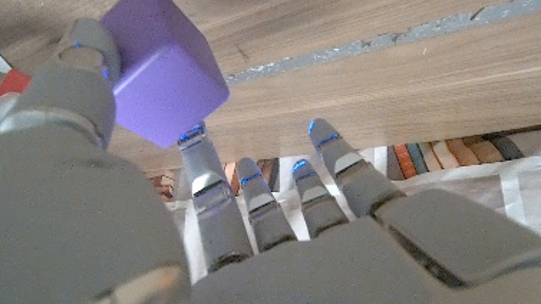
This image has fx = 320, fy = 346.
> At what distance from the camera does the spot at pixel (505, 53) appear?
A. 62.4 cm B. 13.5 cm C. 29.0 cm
C
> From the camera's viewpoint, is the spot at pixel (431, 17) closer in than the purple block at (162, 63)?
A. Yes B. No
B
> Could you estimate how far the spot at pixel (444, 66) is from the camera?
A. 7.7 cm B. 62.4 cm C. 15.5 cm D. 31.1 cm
D
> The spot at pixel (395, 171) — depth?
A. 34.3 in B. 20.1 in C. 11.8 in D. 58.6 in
B
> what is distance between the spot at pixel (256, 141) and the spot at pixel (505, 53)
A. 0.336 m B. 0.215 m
A
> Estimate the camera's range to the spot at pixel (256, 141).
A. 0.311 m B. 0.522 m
B
